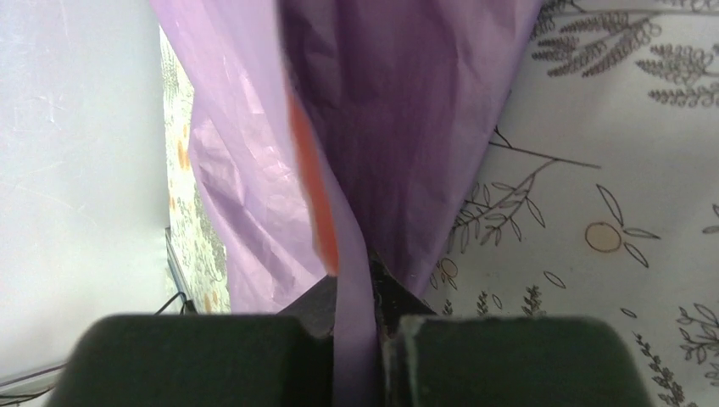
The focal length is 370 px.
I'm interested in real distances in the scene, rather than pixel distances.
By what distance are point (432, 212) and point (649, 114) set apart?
7.2 cm

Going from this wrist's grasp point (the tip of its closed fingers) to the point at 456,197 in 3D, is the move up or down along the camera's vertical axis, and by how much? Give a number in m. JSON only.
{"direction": "up", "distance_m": 0.022}

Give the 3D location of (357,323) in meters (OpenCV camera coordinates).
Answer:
(-0.001, 0.024, 0.076)

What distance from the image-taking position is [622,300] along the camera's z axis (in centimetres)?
9.4

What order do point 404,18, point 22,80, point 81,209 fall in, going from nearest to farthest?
point 404,18, point 22,80, point 81,209

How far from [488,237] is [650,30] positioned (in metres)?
0.069

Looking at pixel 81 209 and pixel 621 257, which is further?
pixel 81 209

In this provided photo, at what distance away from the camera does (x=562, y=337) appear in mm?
32

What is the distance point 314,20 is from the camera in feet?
0.504

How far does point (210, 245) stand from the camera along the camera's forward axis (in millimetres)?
440

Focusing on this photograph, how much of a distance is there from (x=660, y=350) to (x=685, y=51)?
0.070 meters

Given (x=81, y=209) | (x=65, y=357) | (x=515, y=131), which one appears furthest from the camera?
(x=65, y=357)

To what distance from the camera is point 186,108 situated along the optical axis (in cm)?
45.7

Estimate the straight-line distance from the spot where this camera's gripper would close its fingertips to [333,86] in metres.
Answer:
0.073

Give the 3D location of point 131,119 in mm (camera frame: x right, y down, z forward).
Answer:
(-389, -149, 611)

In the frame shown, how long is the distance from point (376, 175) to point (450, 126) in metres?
0.041

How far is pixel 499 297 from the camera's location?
0.406ft

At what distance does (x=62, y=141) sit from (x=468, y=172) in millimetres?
686

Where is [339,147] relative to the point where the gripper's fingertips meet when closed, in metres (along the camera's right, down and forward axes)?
(-0.010, -0.045, 0.014)

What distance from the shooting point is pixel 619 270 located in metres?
0.093

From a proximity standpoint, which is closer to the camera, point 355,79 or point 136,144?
point 355,79

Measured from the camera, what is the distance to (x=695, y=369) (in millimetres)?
84

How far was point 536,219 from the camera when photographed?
0.110m

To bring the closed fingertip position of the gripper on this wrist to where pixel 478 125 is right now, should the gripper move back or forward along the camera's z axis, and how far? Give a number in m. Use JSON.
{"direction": "back", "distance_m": 0.030}

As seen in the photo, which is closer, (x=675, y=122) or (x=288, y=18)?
(x=675, y=122)

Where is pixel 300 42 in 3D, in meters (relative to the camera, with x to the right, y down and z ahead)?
(-0.027, -0.070, 0.155)

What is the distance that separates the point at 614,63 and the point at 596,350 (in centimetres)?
8.5
